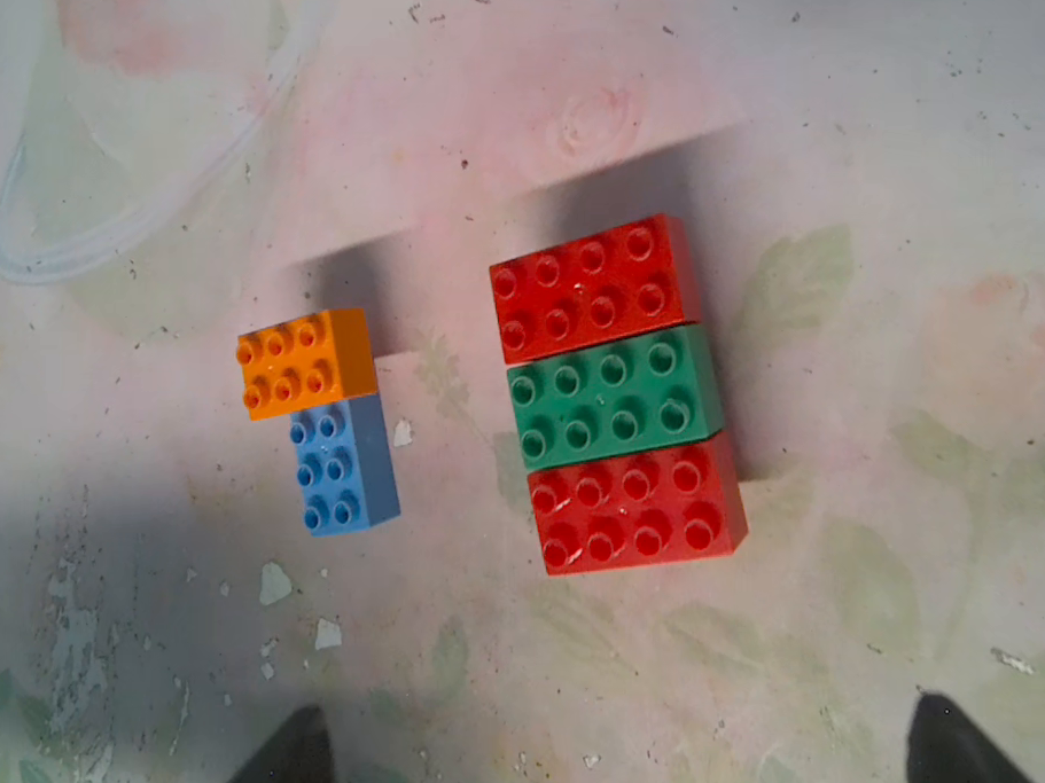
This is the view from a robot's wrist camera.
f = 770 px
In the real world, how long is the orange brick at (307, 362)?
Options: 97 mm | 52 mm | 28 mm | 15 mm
52 mm
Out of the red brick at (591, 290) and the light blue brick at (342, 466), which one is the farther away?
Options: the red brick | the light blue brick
the light blue brick
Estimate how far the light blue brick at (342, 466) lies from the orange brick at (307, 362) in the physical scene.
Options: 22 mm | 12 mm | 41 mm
41 mm
